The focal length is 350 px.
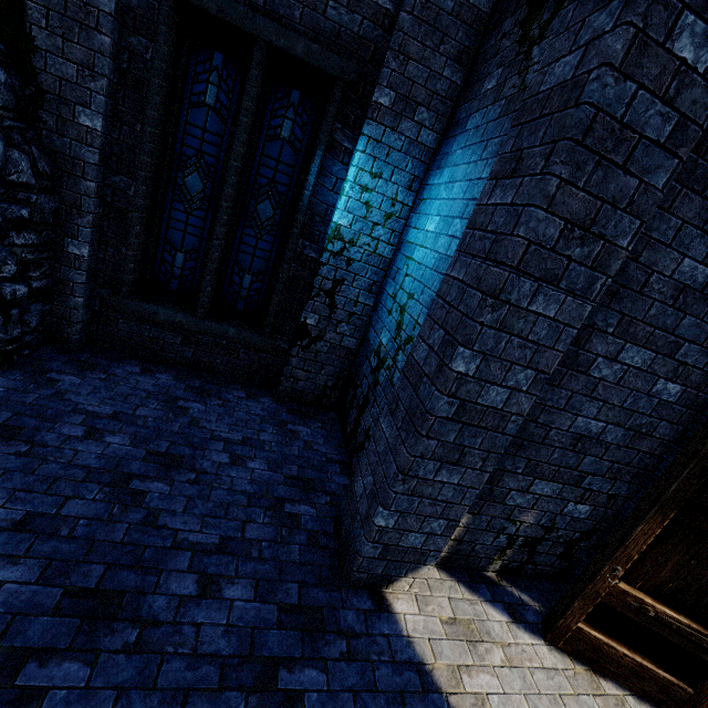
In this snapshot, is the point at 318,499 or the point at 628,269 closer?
the point at 628,269

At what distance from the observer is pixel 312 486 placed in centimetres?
421

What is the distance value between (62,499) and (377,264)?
4344mm

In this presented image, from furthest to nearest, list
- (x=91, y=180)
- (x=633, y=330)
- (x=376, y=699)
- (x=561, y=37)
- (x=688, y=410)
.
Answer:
1. (x=91, y=180)
2. (x=688, y=410)
3. (x=633, y=330)
4. (x=376, y=699)
5. (x=561, y=37)

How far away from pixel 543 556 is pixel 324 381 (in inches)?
144

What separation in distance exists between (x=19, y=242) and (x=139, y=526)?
348cm

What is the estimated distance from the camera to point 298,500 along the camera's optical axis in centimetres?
394

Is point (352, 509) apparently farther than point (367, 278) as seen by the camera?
No

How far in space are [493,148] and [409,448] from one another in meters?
2.92

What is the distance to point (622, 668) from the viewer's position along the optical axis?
3215 mm

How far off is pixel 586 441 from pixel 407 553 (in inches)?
78.5

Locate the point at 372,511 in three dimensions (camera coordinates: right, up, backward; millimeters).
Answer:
(158, -1362, -3059)

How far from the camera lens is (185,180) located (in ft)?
16.1

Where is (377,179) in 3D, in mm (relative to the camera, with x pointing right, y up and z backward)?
(315, 2307, -4688)

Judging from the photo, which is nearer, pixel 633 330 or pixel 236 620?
pixel 236 620

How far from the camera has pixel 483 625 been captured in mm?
3354

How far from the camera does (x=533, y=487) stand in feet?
11.5

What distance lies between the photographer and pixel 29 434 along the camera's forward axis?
3477mm

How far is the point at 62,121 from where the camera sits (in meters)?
3.97

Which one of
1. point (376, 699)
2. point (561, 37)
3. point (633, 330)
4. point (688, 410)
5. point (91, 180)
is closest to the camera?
point (561, 37)

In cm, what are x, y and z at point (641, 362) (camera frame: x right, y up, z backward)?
(251, -7, -309)

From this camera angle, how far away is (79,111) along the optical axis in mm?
3955

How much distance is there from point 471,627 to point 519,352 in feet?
8.77
